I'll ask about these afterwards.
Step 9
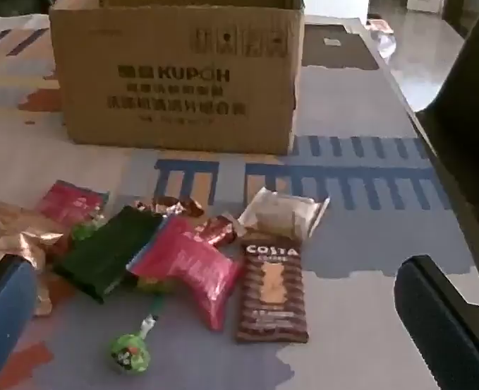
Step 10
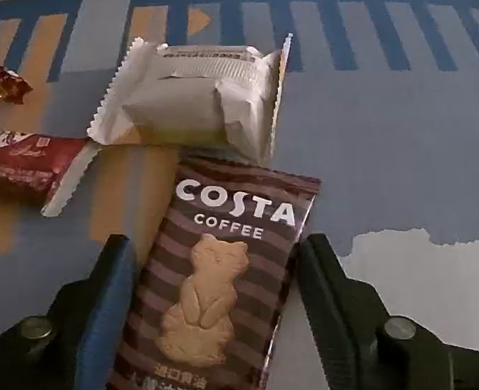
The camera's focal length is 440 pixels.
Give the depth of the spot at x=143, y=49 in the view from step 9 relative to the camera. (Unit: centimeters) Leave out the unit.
36.3
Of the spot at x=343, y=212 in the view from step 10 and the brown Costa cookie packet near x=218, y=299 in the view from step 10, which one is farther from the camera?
spot at x=343, y=212 in the view from step 10
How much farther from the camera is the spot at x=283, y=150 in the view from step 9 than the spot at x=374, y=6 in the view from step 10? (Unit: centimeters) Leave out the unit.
24.4
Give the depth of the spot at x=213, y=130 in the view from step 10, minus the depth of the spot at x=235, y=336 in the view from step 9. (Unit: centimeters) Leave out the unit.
-15.0
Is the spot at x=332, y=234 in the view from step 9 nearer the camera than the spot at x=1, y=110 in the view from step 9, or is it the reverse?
spot at x=332, y=234 in the view from step 9
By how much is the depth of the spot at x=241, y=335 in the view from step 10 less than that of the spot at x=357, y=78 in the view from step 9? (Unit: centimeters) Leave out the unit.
46.3
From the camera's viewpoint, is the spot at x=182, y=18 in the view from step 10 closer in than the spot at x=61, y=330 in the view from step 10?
Nope
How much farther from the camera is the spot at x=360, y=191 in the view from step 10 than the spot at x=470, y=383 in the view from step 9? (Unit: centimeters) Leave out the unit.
7.1
